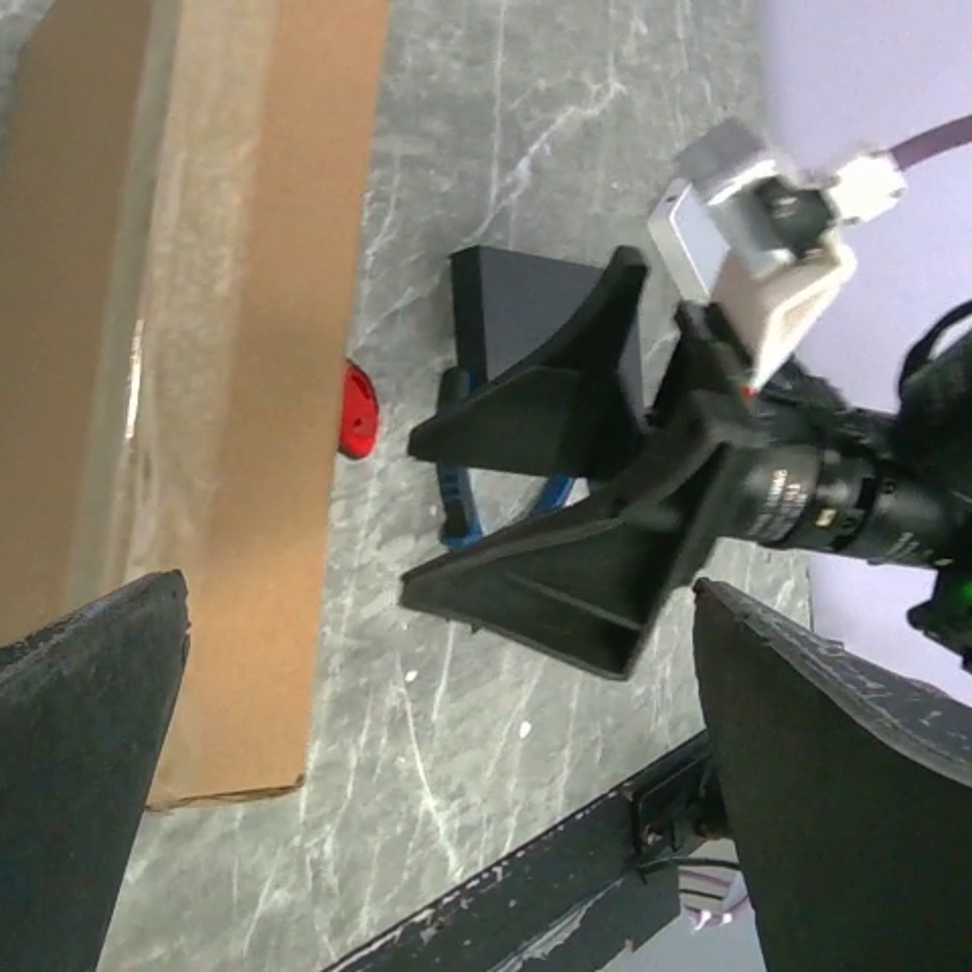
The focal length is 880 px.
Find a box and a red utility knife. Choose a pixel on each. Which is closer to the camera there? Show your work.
Box: pixel (160, 308), depth ≈ 20.1 cm
Red utility knife: pixel (363, 403), depth ≈ 44.7 cm
Depths: 20.1 < 44.7
Answer: box
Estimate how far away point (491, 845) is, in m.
0.538
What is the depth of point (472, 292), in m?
0.513
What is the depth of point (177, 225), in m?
0.205
